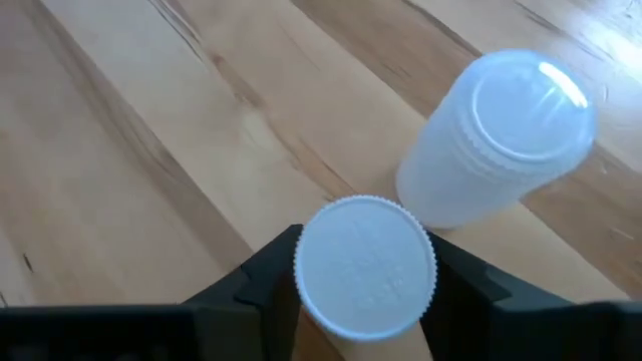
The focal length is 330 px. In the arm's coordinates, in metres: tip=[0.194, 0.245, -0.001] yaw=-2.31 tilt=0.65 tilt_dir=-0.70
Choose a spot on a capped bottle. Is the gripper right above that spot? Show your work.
Capped bottle: pixel (365, 263)
Going straight down, the gripper lands at: (359, 235)
Error right in the image: about -0.002 m
Error up in the image: about -0.011 m
Image right, in the arm's axes = (cos(yaw), sin(yaw)) = (cos(-2.31), sin(-2.31)) = (-0.674, -0.739)
Image up, in the arm's axes = (-sin(yaw), cos(yaw)) = (0.739, -0.674)
Move = error right * image right + error up * image up = -0.002 * (-0.674, -0.739) + (-0.011) * (0.739, -0.674) = (-0.007, 0.009) m
Goal = tip + move = (0.194, 0.245) + (-0.007, 0.009) = (0.187, 0.254) m
Distance to move = sqrt((-0.007)^2 + 0.009^2) = 0.011 m
Lined up (within 0.02 m)? 0.011 < 0.02, so yes
